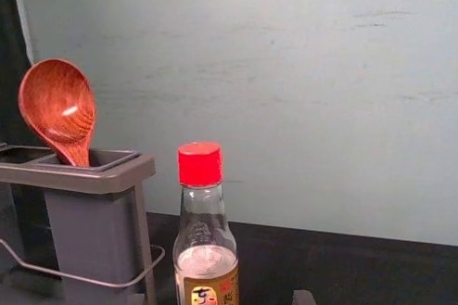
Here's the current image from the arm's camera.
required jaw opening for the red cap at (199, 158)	28 millimetres.
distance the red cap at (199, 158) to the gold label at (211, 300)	101 millimetres.
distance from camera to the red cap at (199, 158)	230 millimetres.
